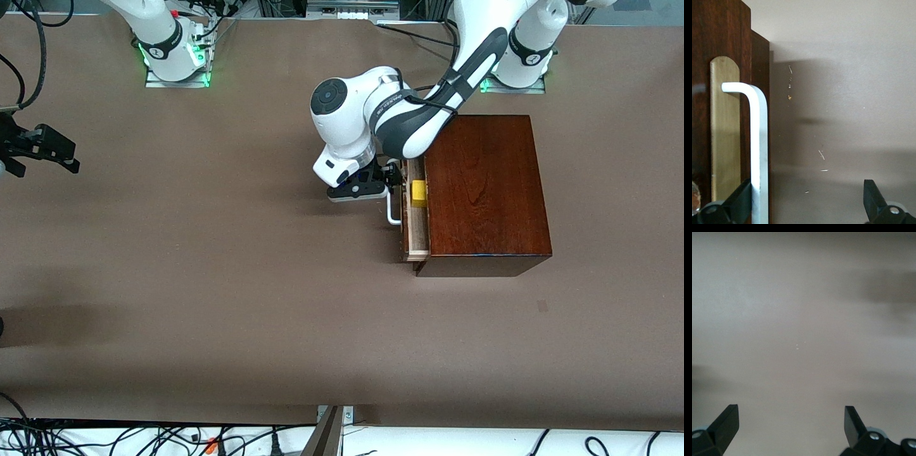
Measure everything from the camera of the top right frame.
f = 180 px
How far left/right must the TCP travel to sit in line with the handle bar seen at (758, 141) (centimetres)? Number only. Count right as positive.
-3.6
